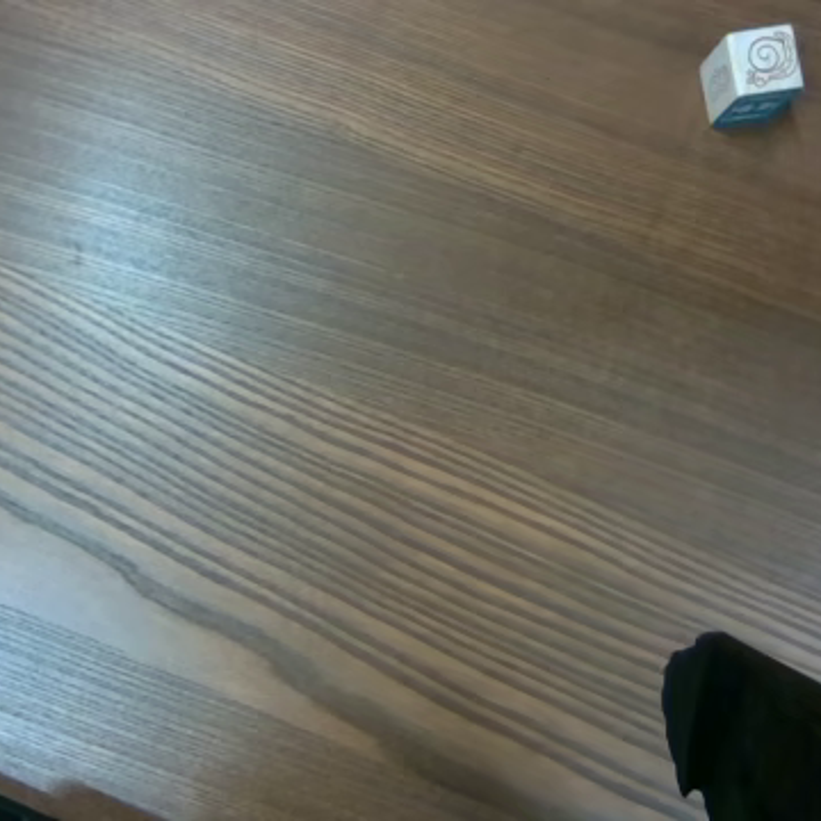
Operator: Before grasping the cube located at [753, 87], should you move the gripper right? Answer in JSON.
Robot: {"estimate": true}
Operator: Quick check: fingertips to the cube located at [753, 87], along the approach axis, how far, in centimeters? Answer in JSON.
Robot: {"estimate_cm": 29}
